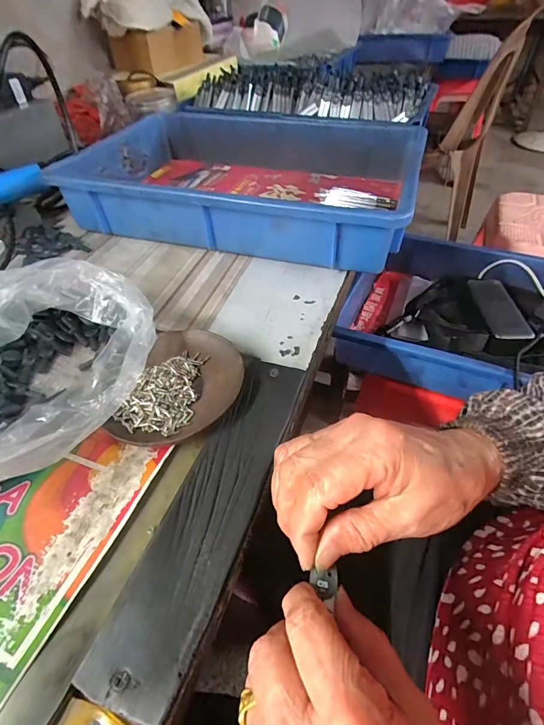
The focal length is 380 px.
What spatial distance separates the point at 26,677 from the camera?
18.6 cm

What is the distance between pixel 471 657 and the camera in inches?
9.42

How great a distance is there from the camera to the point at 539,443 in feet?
0.760

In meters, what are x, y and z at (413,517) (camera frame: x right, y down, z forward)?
(0.070, 0.078, 0.190)

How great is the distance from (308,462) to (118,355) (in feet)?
0.655

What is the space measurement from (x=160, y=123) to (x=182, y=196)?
0.325m

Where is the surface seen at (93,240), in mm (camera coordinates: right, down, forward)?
(-232, -159, 497)

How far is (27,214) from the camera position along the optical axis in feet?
1.647

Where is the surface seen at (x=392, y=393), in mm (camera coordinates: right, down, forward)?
(171, 44, 539)

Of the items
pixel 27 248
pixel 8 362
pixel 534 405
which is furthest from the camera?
pixel 27 248

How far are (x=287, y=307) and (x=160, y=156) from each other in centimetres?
43.7

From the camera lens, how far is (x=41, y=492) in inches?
10.10

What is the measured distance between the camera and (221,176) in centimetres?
62.8

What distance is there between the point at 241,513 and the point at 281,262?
30.2cm

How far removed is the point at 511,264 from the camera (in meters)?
0.611

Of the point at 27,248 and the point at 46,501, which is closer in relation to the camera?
the point at 46,501

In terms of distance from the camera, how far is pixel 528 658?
7.84 inches

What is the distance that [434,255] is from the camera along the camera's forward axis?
0.664 metres

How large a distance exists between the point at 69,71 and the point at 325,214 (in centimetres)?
72.3

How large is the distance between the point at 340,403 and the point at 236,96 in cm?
74.7

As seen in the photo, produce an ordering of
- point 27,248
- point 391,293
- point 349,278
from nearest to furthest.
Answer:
point 349,278 → point 27,248 → point 391,293

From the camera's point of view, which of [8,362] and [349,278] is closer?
[8,362]

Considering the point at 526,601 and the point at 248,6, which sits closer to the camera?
the point at 526,601
